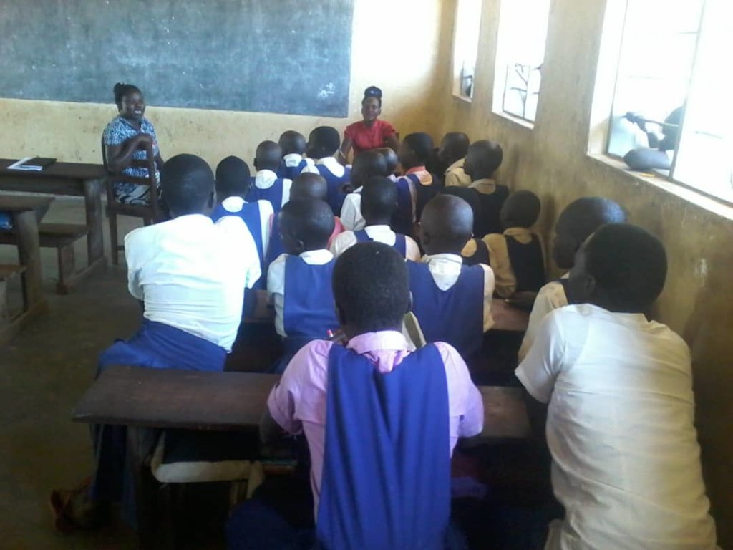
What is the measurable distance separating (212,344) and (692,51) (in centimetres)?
181

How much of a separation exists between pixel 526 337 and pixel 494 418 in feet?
1.30

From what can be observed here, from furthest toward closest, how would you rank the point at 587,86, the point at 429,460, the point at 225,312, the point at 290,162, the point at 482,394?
the point at 290,162 → the point at 587,86 → the point at 225,312 → the point at 482,394 → the point at 429,460

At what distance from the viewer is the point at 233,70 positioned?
626 centimetres

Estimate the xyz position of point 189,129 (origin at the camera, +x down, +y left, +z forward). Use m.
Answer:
(-1.40, 1.70, 6.45)

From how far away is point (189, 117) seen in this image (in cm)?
640

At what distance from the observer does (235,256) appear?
6.73ft

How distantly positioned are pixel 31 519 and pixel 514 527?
4.86 feet

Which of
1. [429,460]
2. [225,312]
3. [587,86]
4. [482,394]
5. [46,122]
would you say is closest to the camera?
[429,460]

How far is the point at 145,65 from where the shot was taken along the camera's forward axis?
20.3 feet

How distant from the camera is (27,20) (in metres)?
6.06

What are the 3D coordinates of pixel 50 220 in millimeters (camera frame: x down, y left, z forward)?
(-459, 2687, 5711)

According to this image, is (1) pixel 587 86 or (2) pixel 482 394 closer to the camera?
(2) pixel 482 394

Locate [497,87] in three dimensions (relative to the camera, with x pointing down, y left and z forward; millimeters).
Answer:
(-1279, -889, 4574)

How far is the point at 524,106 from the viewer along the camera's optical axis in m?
4.22

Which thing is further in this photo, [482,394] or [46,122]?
[46,122]

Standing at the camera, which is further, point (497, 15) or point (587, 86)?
point (497, 15)

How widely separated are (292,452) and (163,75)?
5373mm

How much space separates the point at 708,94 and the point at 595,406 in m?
1.30

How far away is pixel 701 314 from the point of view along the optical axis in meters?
1.80

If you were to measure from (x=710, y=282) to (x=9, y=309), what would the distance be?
3412mm

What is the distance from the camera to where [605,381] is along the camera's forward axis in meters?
1.36

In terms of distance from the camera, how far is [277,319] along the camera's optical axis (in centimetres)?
217
